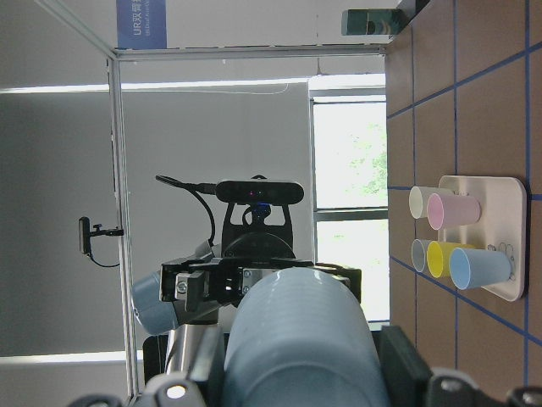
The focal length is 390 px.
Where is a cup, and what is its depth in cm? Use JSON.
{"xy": [475, 267], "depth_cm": 68.5}
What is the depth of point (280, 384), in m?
0.129
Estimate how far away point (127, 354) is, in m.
1.301
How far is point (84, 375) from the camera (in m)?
2.505
